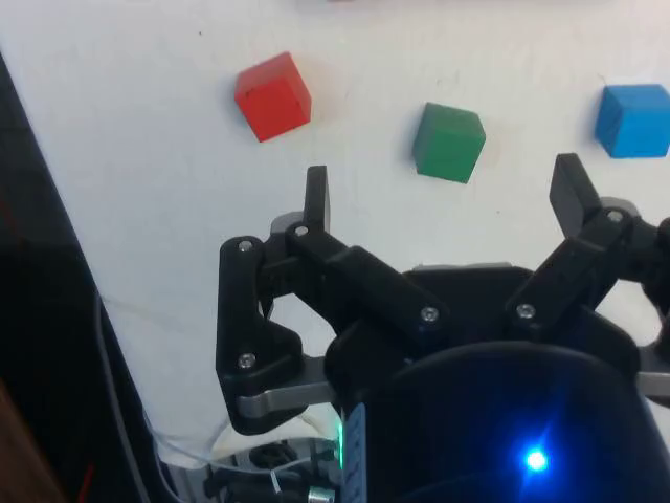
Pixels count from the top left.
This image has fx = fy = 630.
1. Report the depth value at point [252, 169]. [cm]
Close to 63.7 cm.
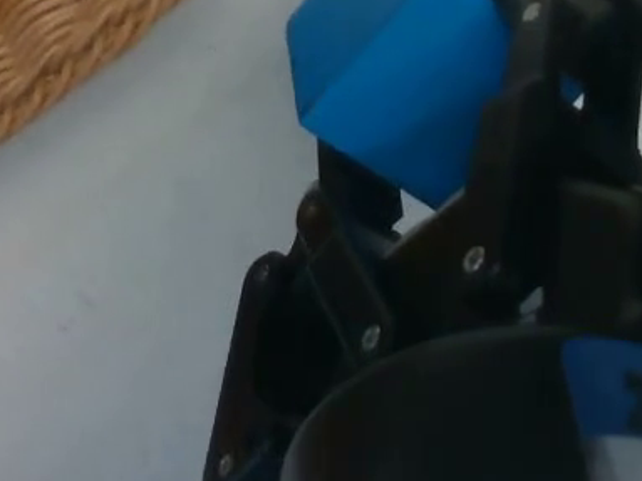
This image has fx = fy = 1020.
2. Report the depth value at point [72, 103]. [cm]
Close to 36.4 cm.
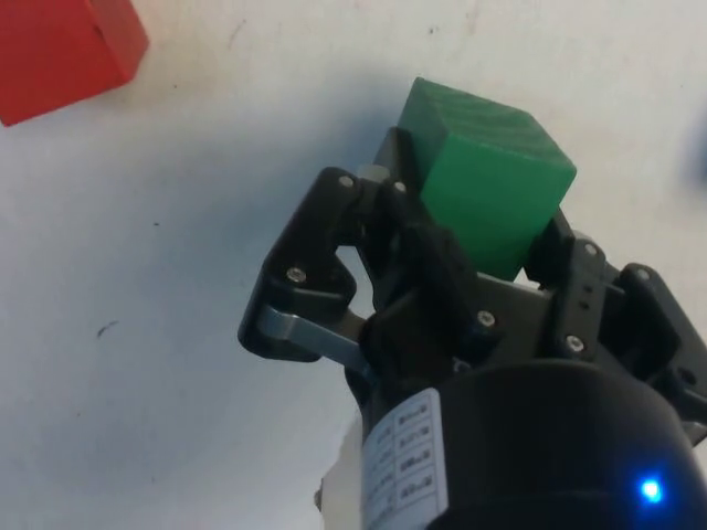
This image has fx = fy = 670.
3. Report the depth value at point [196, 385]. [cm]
Close to 39.0 cm.
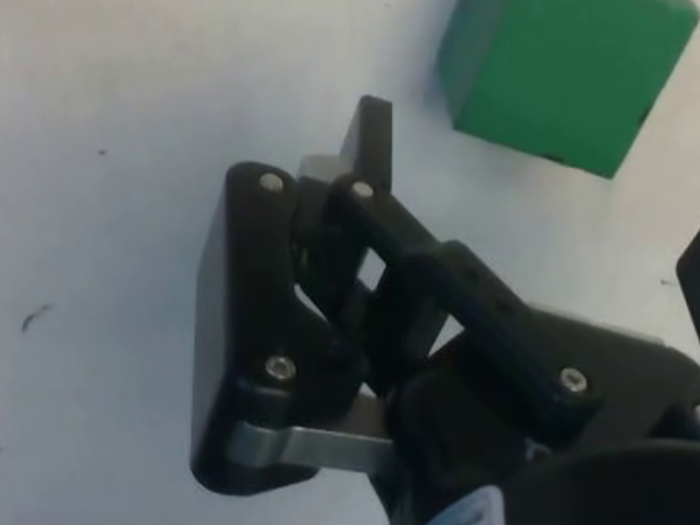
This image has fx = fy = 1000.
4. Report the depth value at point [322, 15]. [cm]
Close to 30.0 cm.
